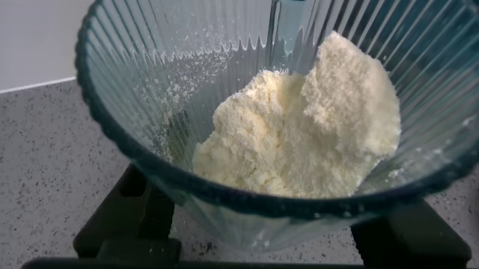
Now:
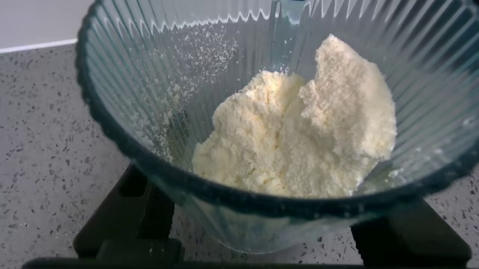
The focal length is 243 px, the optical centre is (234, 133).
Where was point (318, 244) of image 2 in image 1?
hidden
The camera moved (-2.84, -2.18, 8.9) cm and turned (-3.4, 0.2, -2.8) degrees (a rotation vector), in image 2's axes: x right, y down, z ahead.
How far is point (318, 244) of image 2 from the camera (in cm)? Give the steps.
Same point in image 1: hidden, so can't triangulate
Depth: about 15.0 cm
